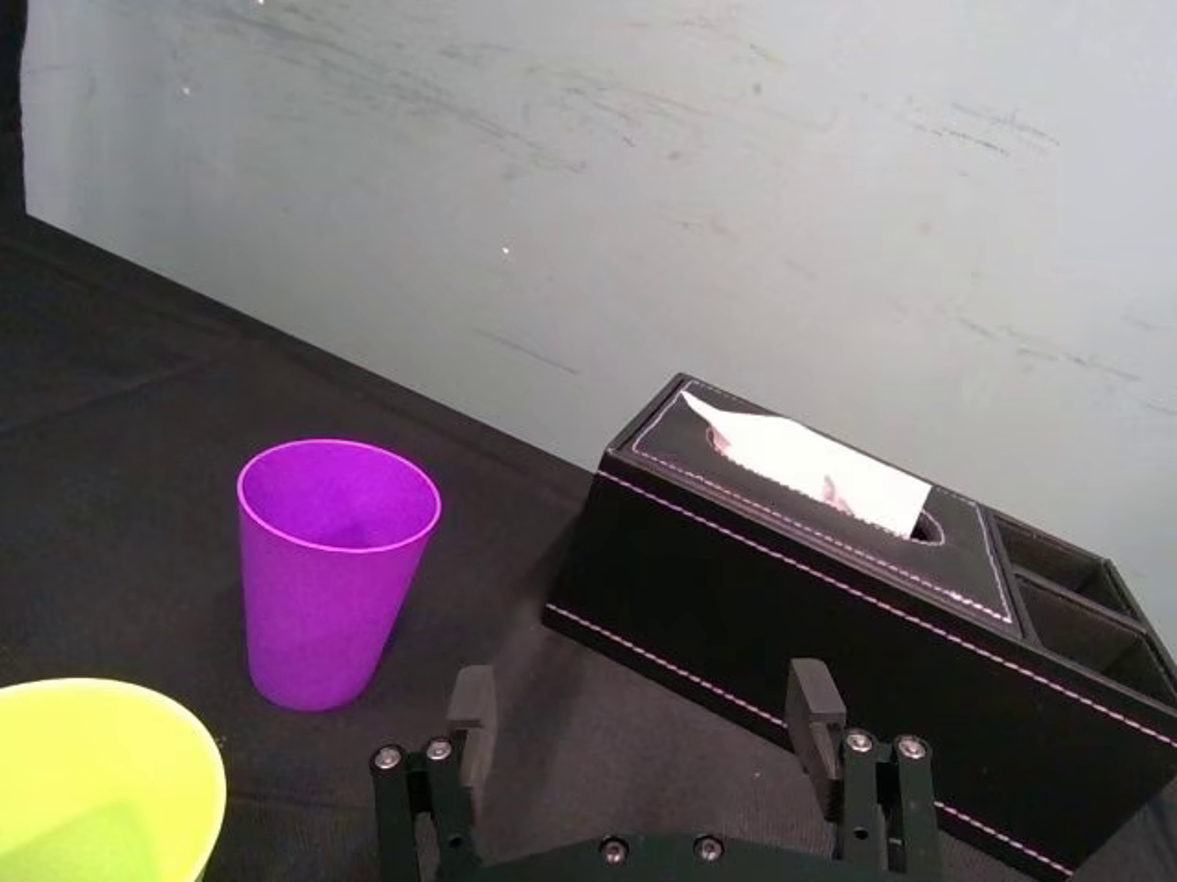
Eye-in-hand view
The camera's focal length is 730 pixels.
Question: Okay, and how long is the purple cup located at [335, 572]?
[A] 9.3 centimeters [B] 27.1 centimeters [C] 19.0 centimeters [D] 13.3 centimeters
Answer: A

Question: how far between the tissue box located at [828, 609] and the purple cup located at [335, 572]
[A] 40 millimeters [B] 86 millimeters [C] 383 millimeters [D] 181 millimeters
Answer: D

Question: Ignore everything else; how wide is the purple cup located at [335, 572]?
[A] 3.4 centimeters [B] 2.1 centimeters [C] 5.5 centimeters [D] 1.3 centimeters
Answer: C

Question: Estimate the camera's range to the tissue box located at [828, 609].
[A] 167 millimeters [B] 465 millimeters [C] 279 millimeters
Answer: C

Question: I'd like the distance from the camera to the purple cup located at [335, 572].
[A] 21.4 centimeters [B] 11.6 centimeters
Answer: A

